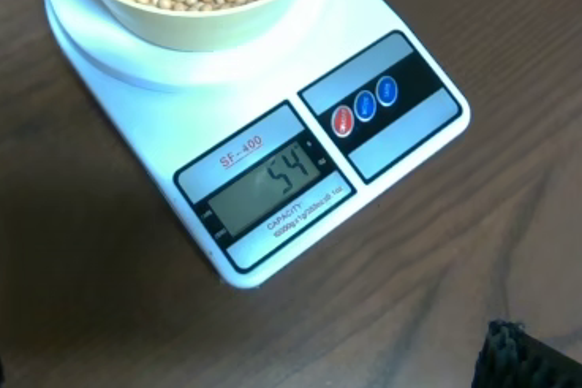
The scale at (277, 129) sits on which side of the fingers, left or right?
right
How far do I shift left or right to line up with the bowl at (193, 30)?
left: 0.8 inches
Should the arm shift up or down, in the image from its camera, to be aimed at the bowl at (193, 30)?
up
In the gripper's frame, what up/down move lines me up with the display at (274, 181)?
down: 1.3 inches
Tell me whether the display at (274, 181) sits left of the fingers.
no
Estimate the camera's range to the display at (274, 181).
approx. 9.4 inches
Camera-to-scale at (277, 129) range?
approx. 9.6 inches
